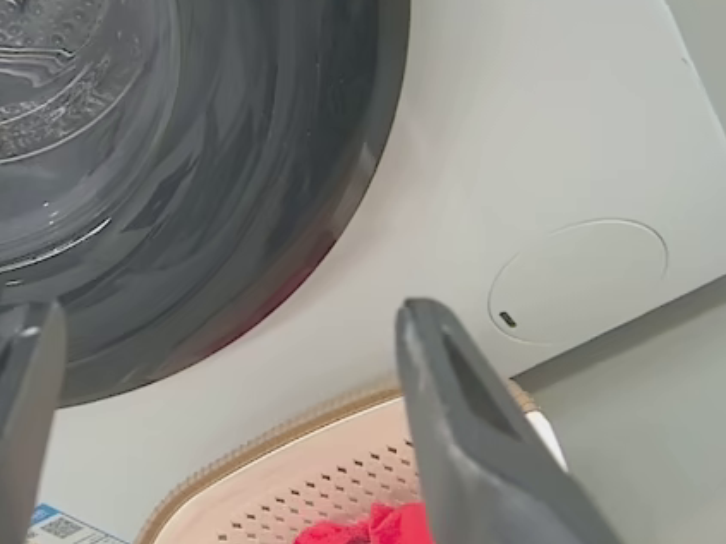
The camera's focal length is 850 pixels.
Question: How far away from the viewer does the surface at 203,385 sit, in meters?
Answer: approximately 0.553 meters

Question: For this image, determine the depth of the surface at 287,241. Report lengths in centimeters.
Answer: approximately 44.8 centimeters

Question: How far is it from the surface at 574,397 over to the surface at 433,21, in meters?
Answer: approximately 0.304 meters

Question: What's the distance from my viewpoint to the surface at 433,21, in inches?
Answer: approximately 16.4 inches

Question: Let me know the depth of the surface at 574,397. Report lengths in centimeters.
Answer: approximately 60.8 centimeters

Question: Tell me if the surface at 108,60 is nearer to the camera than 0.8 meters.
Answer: yes

